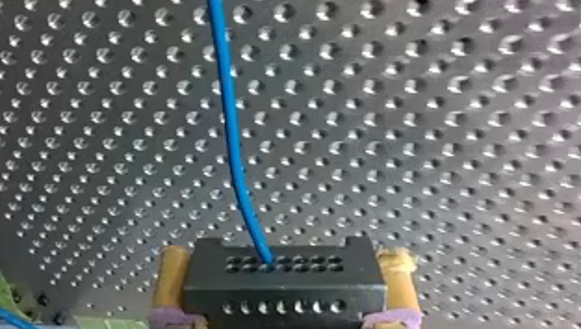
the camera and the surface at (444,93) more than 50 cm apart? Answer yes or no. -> no
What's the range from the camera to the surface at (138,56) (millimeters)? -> ~294 mm
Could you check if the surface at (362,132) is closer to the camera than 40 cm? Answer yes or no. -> yes
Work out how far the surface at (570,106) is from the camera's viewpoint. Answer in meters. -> ~0.265 m
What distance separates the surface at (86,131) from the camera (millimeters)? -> ~335 mm
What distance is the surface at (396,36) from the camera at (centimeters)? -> ~25.7 cm
